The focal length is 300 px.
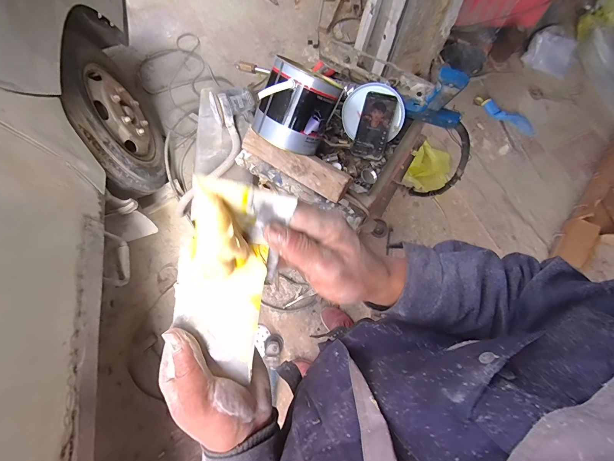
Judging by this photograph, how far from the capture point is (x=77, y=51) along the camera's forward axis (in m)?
1.21

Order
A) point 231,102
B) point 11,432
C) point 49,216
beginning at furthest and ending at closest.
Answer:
point 231,102 → point 49,216 → point 11,432

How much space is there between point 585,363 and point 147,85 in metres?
2.24

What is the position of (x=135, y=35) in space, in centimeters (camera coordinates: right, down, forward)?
(-108.8, -124.5, 192.5)

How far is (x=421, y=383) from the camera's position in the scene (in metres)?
0.27

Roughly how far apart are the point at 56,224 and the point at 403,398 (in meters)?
1.00

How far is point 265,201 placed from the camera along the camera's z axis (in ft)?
0.76

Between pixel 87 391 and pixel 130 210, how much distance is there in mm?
678

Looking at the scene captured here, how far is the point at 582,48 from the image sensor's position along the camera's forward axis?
1951 mm

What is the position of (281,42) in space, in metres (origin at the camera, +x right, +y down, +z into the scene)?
(-0.169, -1.264, 2.003)

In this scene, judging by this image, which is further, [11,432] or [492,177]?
[492,177]

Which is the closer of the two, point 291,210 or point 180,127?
point 291,210

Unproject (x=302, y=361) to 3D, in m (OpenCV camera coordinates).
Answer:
(-0.018, 0.602, 1.434)

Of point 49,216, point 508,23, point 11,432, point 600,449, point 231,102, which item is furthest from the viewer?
point 508,23

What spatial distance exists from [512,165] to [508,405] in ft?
6.20

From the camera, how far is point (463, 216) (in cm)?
164.5

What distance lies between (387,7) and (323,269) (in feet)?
5.48

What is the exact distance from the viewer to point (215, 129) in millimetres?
1327

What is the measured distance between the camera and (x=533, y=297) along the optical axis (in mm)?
321

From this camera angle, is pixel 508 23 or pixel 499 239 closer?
pixel 499 239

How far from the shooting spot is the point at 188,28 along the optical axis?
6.619ft

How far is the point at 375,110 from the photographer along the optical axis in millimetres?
724

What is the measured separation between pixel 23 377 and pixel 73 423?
20.8 cm
